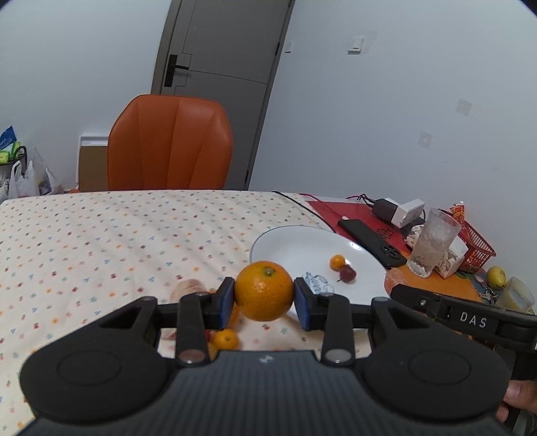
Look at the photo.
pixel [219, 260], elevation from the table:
0.000 m
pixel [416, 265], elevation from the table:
0.017 m
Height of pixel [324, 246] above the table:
0.023 m
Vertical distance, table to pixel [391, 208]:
0.047 m
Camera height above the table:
0.230 m
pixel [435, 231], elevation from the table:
0.099 m
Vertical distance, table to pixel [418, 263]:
0.024 m
